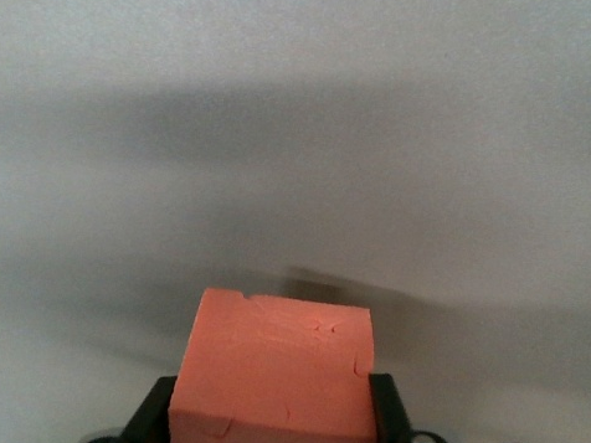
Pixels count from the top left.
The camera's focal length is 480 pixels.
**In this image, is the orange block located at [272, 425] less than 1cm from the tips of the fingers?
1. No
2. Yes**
1

